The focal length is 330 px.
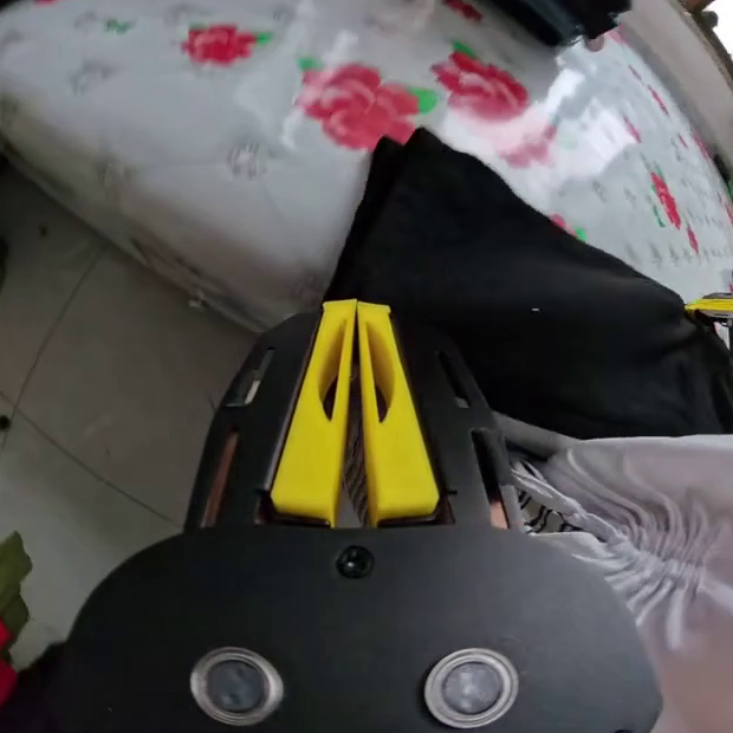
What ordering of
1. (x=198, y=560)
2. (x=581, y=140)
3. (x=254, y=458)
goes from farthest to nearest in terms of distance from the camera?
(x=581, y=140) → (x=254, y=458) → (x=198, y=560)

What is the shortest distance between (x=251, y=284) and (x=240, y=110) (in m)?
0.136

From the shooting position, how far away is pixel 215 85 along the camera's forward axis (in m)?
0.184

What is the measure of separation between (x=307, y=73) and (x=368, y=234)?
0.167 metres

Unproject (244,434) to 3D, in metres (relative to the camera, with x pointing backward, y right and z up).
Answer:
(-0.076, -0.029, -0.017)

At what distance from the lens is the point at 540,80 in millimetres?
332

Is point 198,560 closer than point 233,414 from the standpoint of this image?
Yes

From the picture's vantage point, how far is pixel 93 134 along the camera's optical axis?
15.5 cm

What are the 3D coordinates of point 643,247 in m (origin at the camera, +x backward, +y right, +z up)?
(-0.367, 0.412, 0.154)

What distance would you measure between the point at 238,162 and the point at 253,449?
204 millimetres

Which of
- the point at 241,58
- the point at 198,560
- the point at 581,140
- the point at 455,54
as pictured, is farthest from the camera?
the point at 581,140

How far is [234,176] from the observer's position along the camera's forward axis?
7.42 inches

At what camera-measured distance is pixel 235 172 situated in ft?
0.619

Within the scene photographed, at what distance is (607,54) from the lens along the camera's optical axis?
50.6cm

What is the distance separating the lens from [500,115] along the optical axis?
0.284 metres

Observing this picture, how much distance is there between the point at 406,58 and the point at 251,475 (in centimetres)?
39.3

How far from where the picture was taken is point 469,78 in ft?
0.904

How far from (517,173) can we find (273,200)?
0.811ft

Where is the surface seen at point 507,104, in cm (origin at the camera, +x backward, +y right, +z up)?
(-29.1, 17.3, 30.1)

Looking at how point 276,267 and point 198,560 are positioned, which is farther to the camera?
point 276,267

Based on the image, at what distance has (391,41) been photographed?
0.246m

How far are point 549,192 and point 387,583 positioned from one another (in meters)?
0.379
